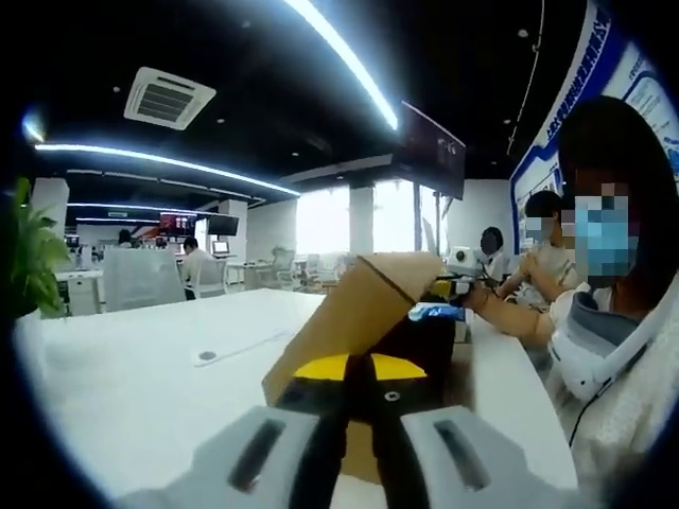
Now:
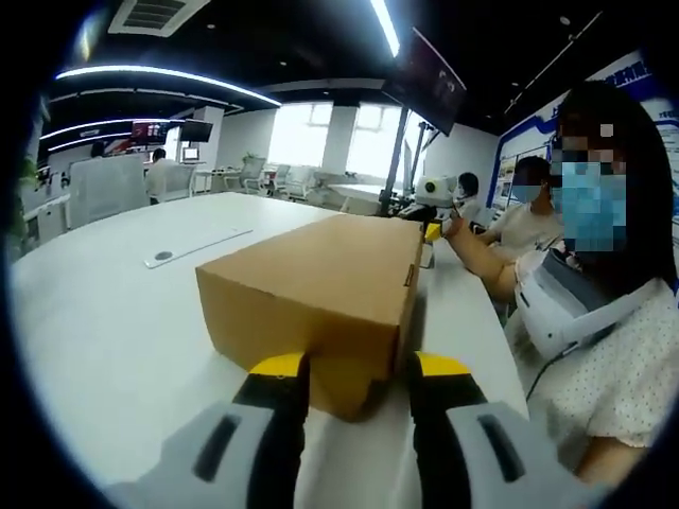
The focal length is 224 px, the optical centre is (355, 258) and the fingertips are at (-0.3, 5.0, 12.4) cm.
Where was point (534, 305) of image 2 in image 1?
[565, 358]
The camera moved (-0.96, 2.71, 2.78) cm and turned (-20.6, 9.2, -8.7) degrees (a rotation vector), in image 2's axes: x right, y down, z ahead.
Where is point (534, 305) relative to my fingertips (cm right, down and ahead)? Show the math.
Match in image 1: (565, 358)
Lens distortion: too large to triangulate
Depth by eye ≈ 21.8 cm
Right of the camera ≈ 23.3 cm
Down from the camera ≈ 6.3 cm
Offset = (right, down, depth) - fingertips = (23.3, 6.3, 21.8) - (-0.3, 5.0, 12.4) = (23.6, 1.3, 9.4) cm
Would the fingertips close on that exact spot? no
